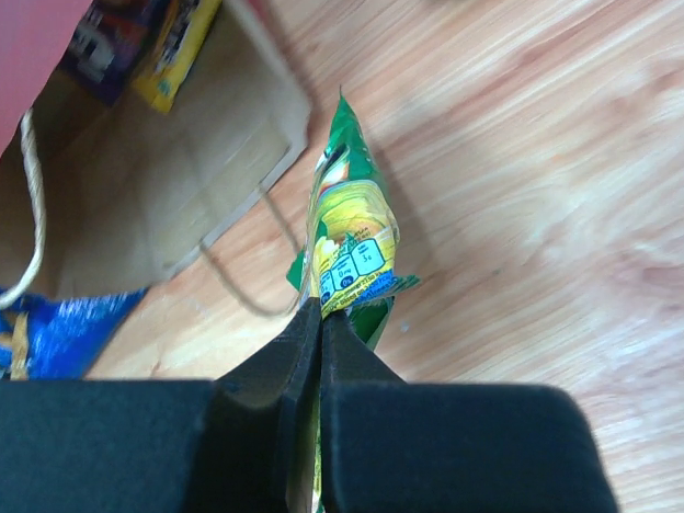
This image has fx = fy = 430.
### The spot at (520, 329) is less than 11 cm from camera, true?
No

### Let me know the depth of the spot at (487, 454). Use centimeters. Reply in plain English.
The estimated depth of the spot at (487, 454) from the camera is 2.9 cm.

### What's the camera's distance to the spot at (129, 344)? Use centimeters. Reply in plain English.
From where the picture was taken, the spot at (129, 344) is about 37.3 cm away.

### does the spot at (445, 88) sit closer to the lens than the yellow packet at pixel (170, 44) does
Yes

